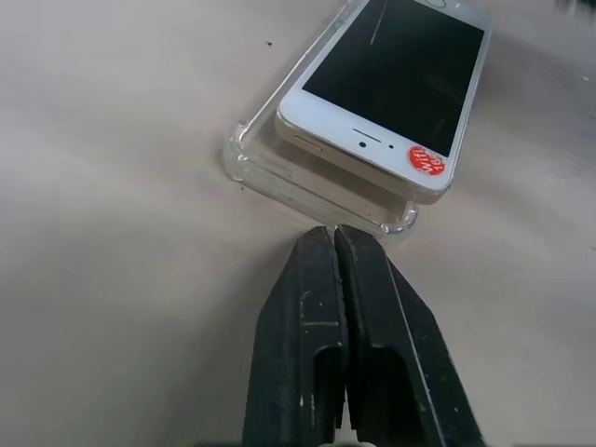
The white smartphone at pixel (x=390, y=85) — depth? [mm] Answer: Around 125 millimeters.
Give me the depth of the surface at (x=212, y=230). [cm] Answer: Around 10 centimeters.
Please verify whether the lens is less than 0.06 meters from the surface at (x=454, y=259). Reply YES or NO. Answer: NO.
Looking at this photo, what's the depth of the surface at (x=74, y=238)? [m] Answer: Around 0.09 meters.
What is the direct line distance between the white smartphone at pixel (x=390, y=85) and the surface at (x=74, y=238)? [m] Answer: Around 0.11 meters.
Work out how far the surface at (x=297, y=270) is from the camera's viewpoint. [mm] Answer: Around 72 millimeters.
